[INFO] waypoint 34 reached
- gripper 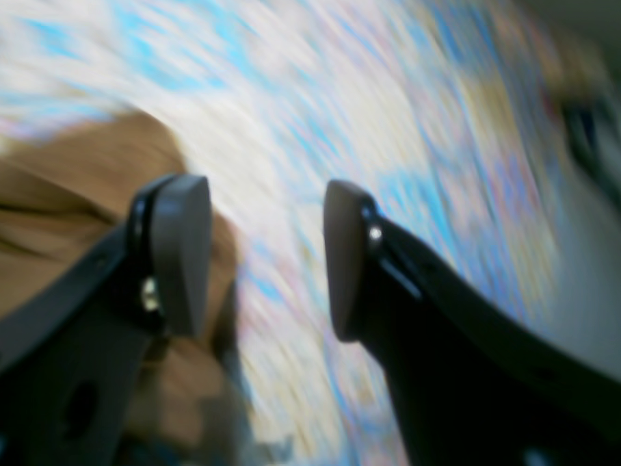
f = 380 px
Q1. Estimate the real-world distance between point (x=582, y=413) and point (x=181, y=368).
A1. Around 21.3 cm.

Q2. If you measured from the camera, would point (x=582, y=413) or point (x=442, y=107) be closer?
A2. Point (x=582, y=413) is closest.

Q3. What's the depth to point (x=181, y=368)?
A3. Estimated at 22.0 cm.

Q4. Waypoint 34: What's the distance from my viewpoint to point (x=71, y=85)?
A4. Looks like 22.1 cm.

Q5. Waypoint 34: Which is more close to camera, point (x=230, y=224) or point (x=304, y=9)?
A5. Point (x=230, y=224) is closest.

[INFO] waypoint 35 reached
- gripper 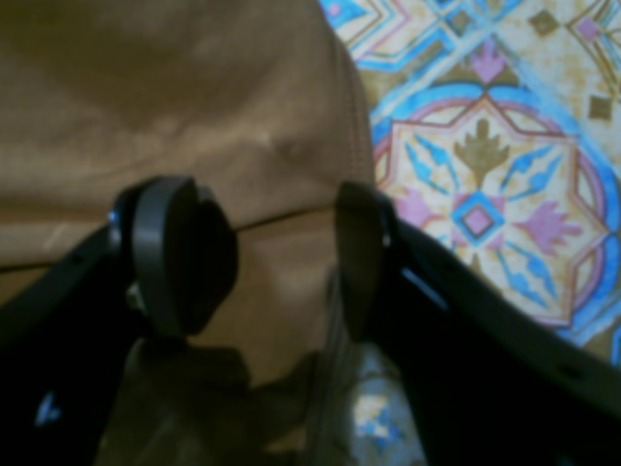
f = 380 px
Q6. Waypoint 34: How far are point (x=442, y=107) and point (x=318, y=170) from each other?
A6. roughly 19.3 cm

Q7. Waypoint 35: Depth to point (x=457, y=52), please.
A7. Close to 12.5 cm.

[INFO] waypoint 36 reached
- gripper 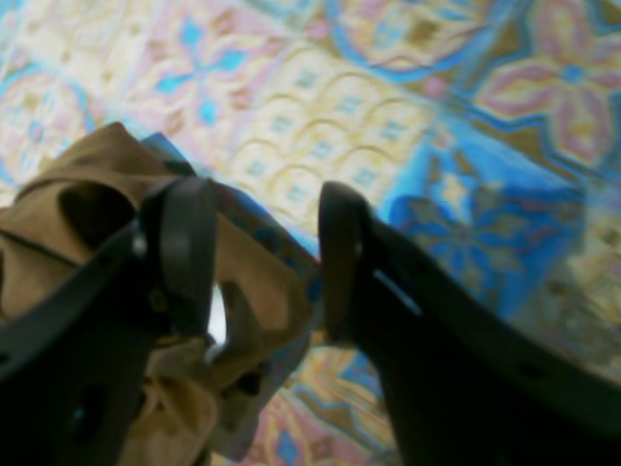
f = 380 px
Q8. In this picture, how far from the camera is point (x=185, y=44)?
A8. The camera is 21.6 cm from point (x=185, y=44).

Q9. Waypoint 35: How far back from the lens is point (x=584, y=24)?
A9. 13.1 cm from the camera.

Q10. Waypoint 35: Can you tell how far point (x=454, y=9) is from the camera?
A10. Depth: 12.6 cm.

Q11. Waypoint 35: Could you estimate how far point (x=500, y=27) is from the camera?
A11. The camera is 12.8 cm from point (x=500, y=27).

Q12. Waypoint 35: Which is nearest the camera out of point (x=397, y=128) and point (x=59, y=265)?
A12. Point (x=59, y=265) is the nearer one.

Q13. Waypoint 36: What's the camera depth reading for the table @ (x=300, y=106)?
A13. It's roughly 21.5 cm from the lens.

